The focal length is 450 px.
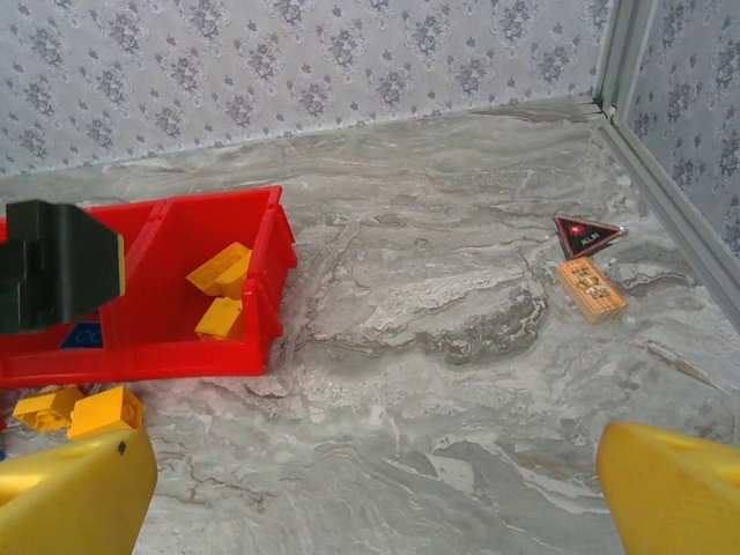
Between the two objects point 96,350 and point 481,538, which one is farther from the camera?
point 96,350

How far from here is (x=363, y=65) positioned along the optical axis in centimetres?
63.3

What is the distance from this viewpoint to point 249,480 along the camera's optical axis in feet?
1.05

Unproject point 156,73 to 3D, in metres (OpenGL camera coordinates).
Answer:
(-0.308, 0.294, -0.641)

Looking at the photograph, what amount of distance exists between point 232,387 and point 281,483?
9.7cm

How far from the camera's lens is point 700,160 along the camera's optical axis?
0.49 m

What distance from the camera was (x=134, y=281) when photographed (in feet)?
1.23

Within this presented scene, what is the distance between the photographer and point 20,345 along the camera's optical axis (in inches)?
15.52

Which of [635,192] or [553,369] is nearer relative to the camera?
[553,369]

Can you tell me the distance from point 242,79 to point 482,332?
1.676 ft

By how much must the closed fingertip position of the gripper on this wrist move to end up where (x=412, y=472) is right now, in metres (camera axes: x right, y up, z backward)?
(0.027, -0.097, -0.214)

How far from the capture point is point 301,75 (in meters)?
0.64

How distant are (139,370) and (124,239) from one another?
185mm

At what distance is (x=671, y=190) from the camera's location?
462 millimetres

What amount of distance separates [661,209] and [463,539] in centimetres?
36.8

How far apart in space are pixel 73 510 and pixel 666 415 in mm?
348

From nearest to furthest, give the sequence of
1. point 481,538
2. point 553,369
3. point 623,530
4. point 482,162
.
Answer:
point 623,530
point 481,538
point 553,369
point 482,162

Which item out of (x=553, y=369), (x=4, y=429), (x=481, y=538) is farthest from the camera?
(x=4, y=429)

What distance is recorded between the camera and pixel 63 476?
0.07 m

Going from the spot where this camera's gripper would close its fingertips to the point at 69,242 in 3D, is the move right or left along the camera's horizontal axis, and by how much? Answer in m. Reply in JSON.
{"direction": "left", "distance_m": 0.150}

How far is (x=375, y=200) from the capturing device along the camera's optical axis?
52.8 centimetres

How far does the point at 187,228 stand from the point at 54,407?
0.20m

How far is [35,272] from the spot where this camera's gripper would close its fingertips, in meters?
0.20

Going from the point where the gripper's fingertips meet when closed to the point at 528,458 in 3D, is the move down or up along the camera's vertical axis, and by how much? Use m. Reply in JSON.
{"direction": "down", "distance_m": 0.086}

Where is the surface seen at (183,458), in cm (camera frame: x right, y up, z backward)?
(-14.3, -13.7, -34.0)

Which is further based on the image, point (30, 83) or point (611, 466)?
point (30, 83)

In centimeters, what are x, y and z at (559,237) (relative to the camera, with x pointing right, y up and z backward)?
(18.3, 3.9, -43.9)
